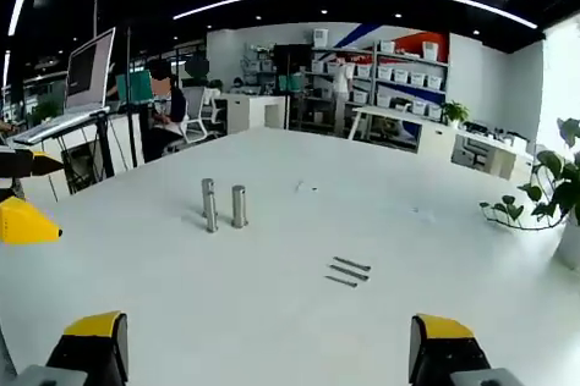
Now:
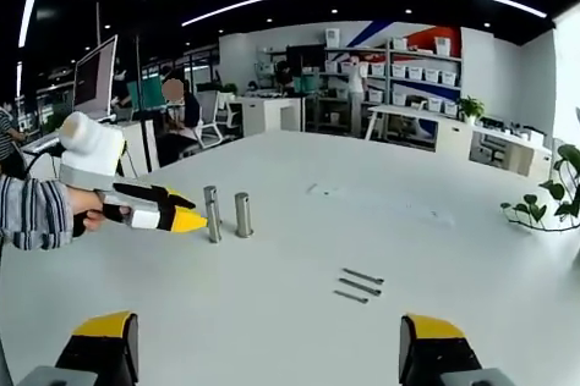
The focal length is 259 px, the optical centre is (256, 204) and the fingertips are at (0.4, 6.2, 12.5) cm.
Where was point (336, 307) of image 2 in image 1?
[326, 294]
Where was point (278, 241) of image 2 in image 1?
[271, 232]
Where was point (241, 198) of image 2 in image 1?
[238, 190]
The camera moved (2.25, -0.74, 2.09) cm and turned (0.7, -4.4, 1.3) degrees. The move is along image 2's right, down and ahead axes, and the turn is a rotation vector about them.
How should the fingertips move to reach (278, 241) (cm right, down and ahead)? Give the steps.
Same point in image 1: (271, 232)
Lens distortion: small
With the camera's turn undone = (271, 232) rotated by (-0.7, 4.4, -1.3) degrees = (292, 235)
Parallax in x = 292 - 278 = 14 px
Pixels from centre = 292 - 256 = 36 px
Depth = (focal length × move right - pixels from centre × move ahead) / parallax = (259 × 2.25 - 36 × 2.09) / 14 = (582.75 - 75.24) / 14 = 507.51 / 14 = 36.3 cm
Right of the camera = (x - centre x) × depth / focal length = (278 - 256) × 36.3 / 259 = 3.1 cm
Down from the camera = (y - centre y) × depth / focal length = (241 - 204) × 36.3 / 259 = 5.2 cm
Offset = (right, down, depth) - fingertips = (3.1, 5.2, 36.3) - (0.4, 6.2, 12.5) = (2.7, -1.0, 23.8) cm
Between the fingers? no
